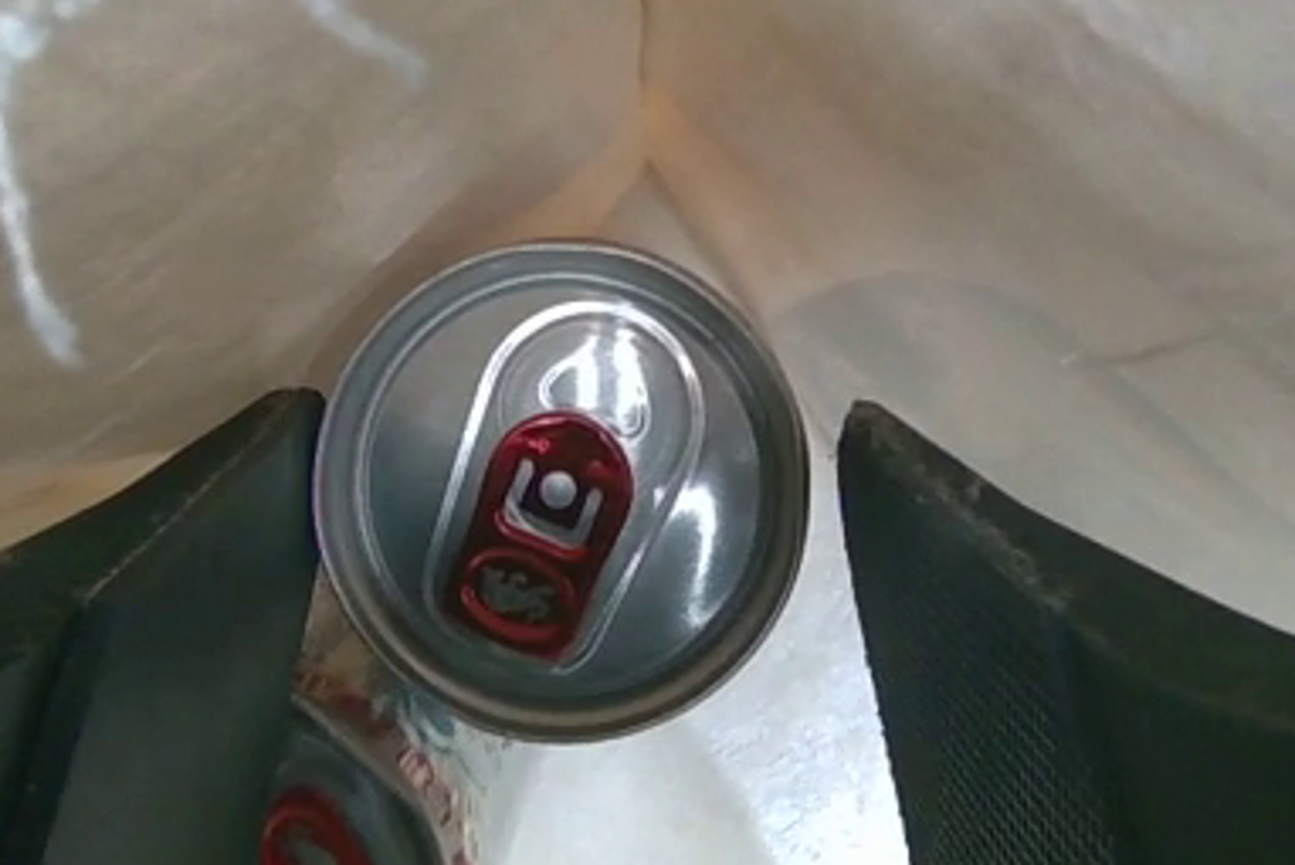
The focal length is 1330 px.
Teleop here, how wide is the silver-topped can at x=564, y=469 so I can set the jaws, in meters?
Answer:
About 0.049 m.
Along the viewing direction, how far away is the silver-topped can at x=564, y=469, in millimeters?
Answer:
Depth: 136 mm.
